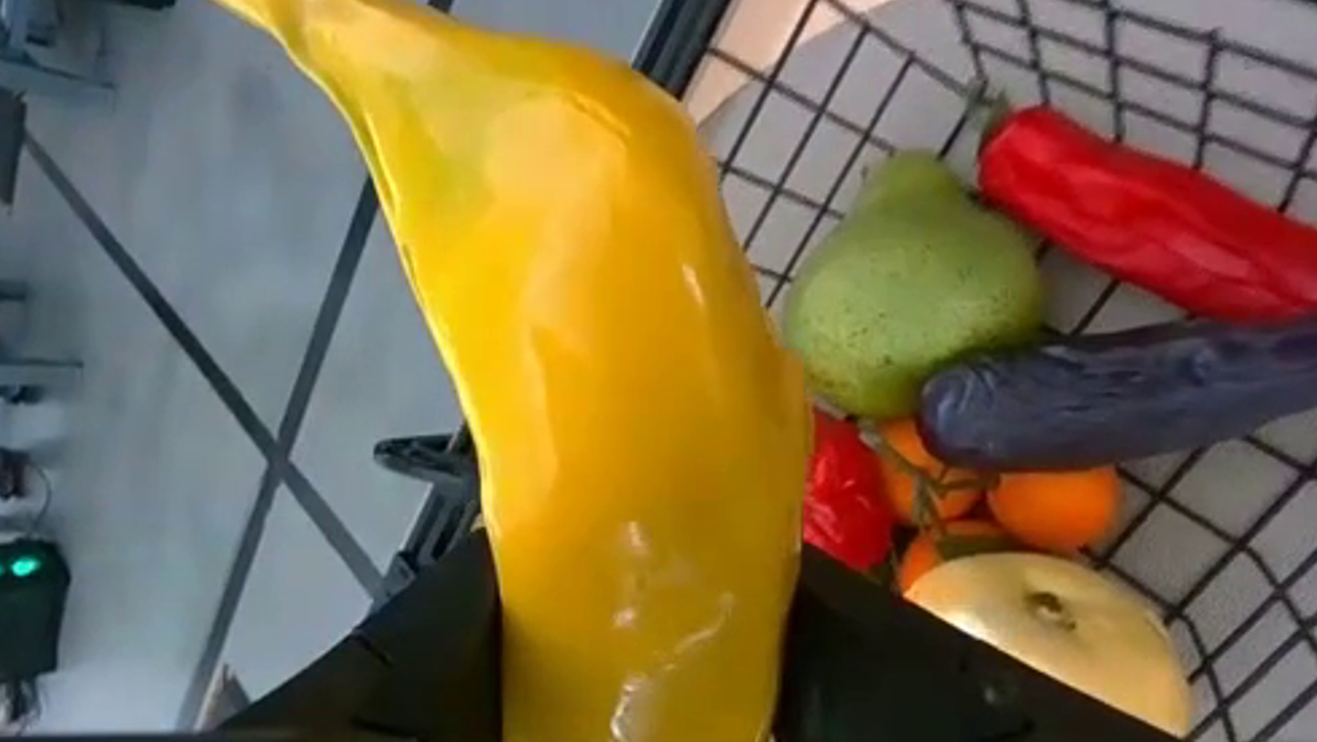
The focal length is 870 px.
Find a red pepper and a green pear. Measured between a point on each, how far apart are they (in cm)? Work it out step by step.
Red pepper: at (1165, 211), depth ≈ 25.6 cm
Green pear: at (909, 291), depth ≈ 25.4 cm
Offset across the image ≈ 8.1 cm
Depth offset = 25.6 - 25.4 = 0.2 cm
Distance = sqrt(offset across the image^2 + depth offset^2) = sqrt(8.1^2 + 0.2^2) = 8.1 cm
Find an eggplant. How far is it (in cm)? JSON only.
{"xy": [1165, 391], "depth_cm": 21.6}
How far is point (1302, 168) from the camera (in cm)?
22.6
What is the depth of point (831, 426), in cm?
29.3
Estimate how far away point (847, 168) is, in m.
0.340
